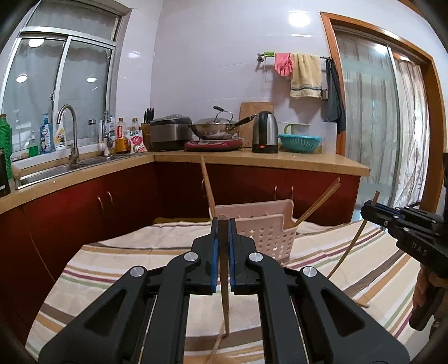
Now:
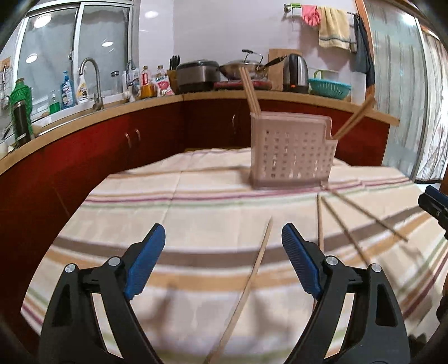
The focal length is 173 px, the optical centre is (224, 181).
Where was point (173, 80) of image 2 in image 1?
[147, 135]
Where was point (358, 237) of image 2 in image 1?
hidden
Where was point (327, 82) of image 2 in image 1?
[297, 137]
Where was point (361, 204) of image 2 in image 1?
hidden
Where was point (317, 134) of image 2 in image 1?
[275, 226]
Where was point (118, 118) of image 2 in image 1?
[91, 181]
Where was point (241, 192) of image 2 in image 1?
hidden
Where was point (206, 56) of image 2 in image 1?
[180, 109]
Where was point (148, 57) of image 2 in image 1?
[124, 105]
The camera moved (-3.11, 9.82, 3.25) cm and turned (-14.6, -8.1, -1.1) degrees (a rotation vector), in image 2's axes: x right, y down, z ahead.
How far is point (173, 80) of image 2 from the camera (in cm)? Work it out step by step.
In image 1: (147, 135)
Lens distortion: too large to triangulate
Estimated depth ~ 109.3 cm
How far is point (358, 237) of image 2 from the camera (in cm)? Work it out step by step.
In image 1: hidden, so can't triangulate
Estimated depth ~ 20.9 cm
